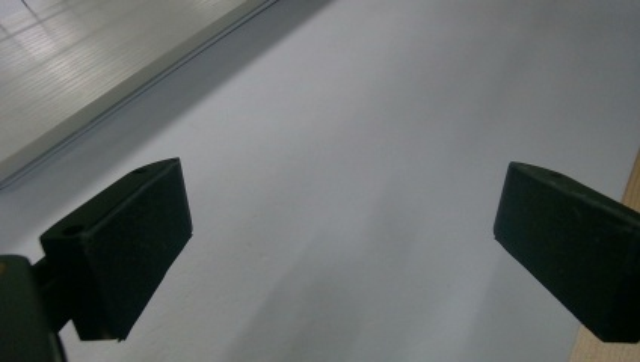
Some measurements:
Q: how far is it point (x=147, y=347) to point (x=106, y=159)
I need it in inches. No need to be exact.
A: roughly 4 inches
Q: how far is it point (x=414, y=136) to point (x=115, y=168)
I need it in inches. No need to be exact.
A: roughly 7 inches
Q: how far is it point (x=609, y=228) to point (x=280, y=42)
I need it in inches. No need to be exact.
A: roughly 9 inches
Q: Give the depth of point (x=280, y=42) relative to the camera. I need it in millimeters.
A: roughly 248 millimeters
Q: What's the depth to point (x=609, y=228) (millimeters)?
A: roughly 63 millimeters
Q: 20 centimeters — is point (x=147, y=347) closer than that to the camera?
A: yes
